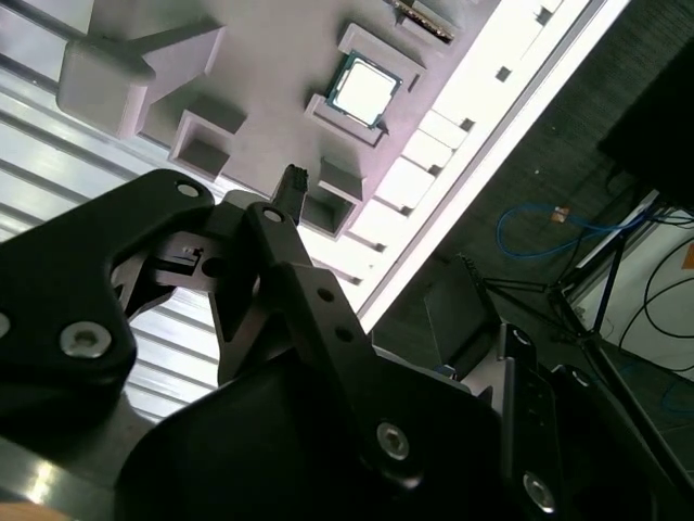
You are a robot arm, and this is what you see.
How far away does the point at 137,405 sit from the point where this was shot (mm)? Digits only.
478
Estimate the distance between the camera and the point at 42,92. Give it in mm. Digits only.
298
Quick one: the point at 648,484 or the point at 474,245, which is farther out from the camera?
point at 474,245
